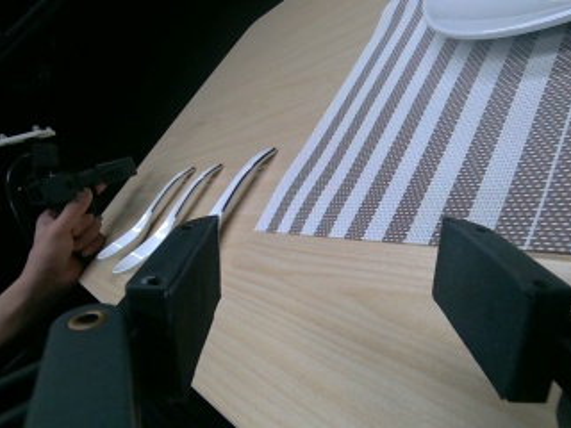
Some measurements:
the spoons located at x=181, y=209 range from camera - 34 centimetres
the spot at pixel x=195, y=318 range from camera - 8 centimetres
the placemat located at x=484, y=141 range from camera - 16 centimetres
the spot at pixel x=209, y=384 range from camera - 18 centimetres
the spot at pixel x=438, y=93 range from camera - 20 centimetres
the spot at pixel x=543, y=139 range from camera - 14 centimetres
